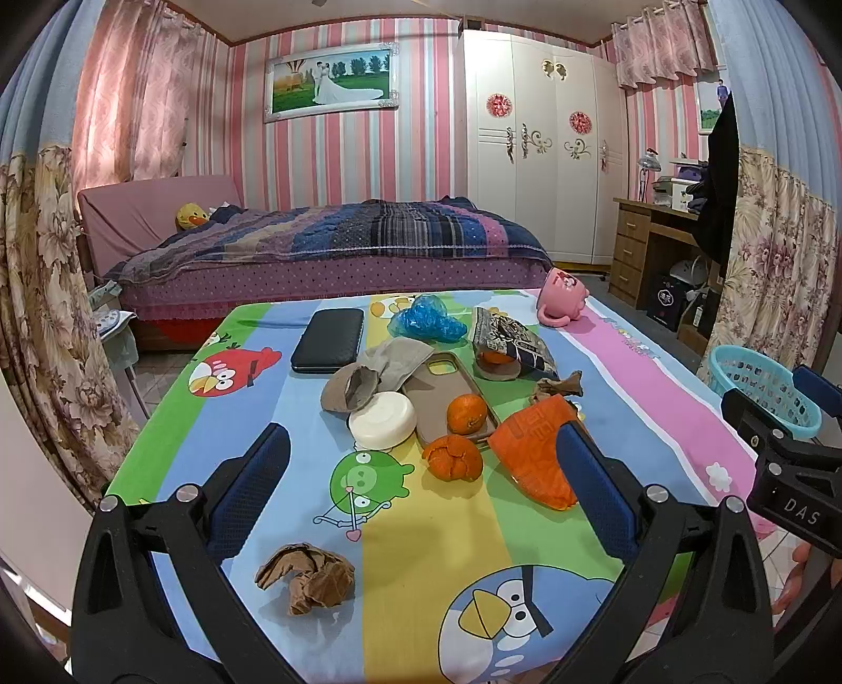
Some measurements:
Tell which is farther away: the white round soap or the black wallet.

The black wallet

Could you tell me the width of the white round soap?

59 mm

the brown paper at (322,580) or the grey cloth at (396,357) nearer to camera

The brown paper

